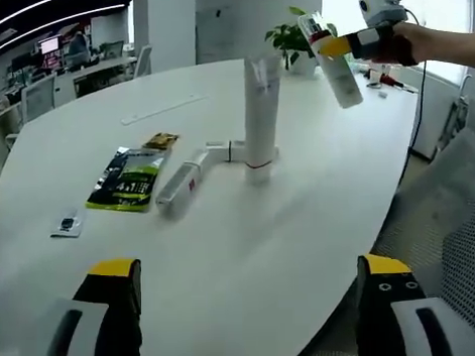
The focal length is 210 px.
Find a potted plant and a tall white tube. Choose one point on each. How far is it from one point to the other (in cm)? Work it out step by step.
Potted plant: at (288, 39), depth ≈ 91.9 cm
Tall white tube: at (260, 127), depth ≈ 26.5 cm
Offset across the image ≈ 58.9 cm
Depth offset = 91.9 - 26.5 = 65.4 cm
Distance = √(offset across the image² + depth offset²) = √(58.9² + 65.4²) = 88.0 cm
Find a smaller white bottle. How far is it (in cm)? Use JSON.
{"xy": [226, 151], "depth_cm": 35.1}
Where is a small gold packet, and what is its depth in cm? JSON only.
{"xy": [160, 140], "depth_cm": 41.1}
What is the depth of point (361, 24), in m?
1.77
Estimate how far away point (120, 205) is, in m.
0.26
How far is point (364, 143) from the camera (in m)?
0.44
